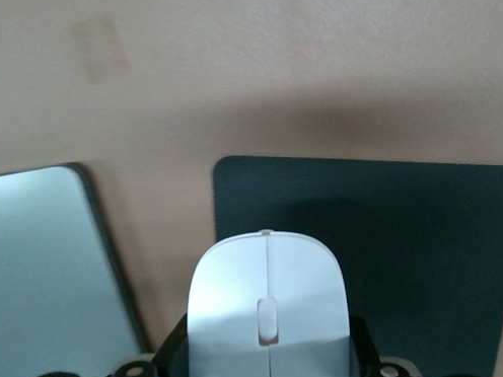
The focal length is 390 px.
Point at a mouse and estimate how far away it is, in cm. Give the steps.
Location: (268, 327)
Endpoints: (187, 328), (349, 326)
Size in pixels = √((349 - 187)² + (328 - 326)²) = 162 px
Physical size ≈ 5.8 cm
Depth = focal length × physical size / size in pixels = 390 × 5.8 / 162 = 14.0 cm
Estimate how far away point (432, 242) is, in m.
0.209
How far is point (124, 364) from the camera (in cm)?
11.8
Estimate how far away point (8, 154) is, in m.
0.210
